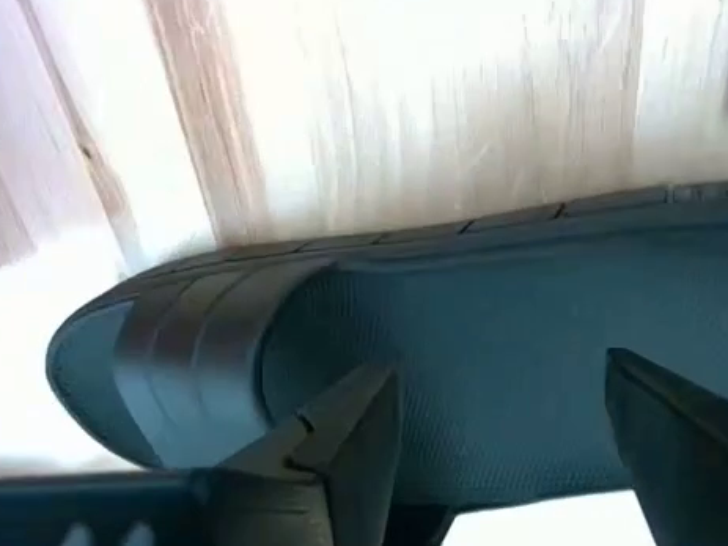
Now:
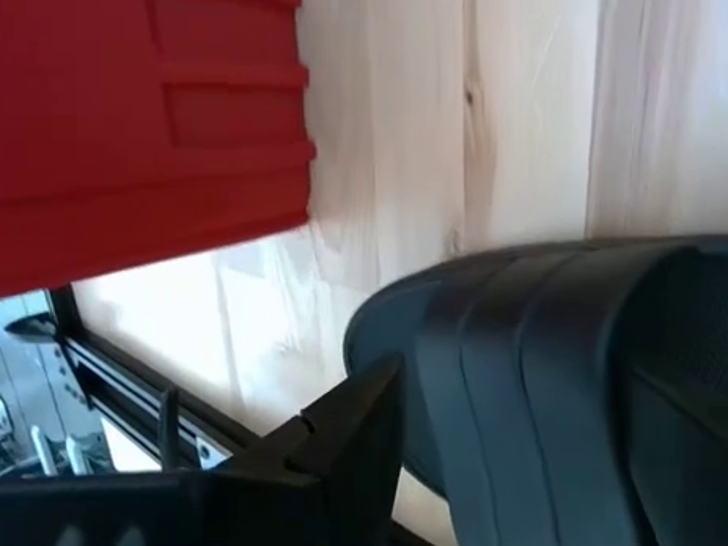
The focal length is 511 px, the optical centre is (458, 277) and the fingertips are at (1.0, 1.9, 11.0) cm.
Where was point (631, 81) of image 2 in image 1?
[211, 134]
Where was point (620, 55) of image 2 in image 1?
[195, 115]
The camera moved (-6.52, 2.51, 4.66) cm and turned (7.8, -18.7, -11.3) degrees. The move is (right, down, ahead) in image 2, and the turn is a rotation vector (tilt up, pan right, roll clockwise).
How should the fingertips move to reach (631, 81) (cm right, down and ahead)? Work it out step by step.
Same point in image 1: (211, 134)
Lens distortion: small
Corrected for the turn = (211, 134) rotated by (-7.8, 18.7, 11.3) degrees = (420, 191)
Disparity in x = 420 - 631 = -211 px
Pixels from centre = 420 - 458 = -38 px
Depth = (focal length * move right - pixels from centre * move ahead) / disparity = (511 * (-6.52) - (-38) * 4.66) / (-211) = (-3331.72 - (-177.08)) / (-211) = -3154.64 / (-211) = 15.0 cm
Right of the camera = (x - centre x) * depth / focal length = (631 - 458) * 15.0 / 511 = 5.1 cm
Down from the camera = (y - centre y) * depth / focal length = (81 - 277) * 15.0 / 511 = -5.8 cm
Offset = (right, down, depth) - fingertips = (5.1, -5.8, 15.0) - (1.0, 1.9, 11.0) = (4.1, -7.7, 4.0) cm
Between the fingers? no
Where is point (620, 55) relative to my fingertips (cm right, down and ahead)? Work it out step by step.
Same point in image 1: (195, 115)
Lens distortion: small
Corrected for the turn = (195, 115) rotated by (-7.8, 18.7, 11.3) degrees = (411, 173)
Disparity in x = 411 - 620 = -209 px
Pixels from centre = 411 - 458 = -47 px
Depth = (focal length * move right - pixels from centre * move ahead) / disparity = (511 * (-6.52) - (-47) * 4.66) / (-209) = (-3331.72 - (-219.02)) / (-209) = -3112.7 / (-209) = 14.9 cm
Right of the camera = (x - centre x) * depth / focal length = (620 - 458) * 14.9 / 511 = 4.7 cm
Down from the camera = (y - centre y) * depth / focal length = (55 - 277) * 14.9 / 511 = -6.5 cm
Offset = (right, down, depth) - fingertips = (4.7, -6.5, 14.9) - (1.0, 1.9, 11.0) = (3.7, -8.4, 3.9) cm
Between the fingers? no
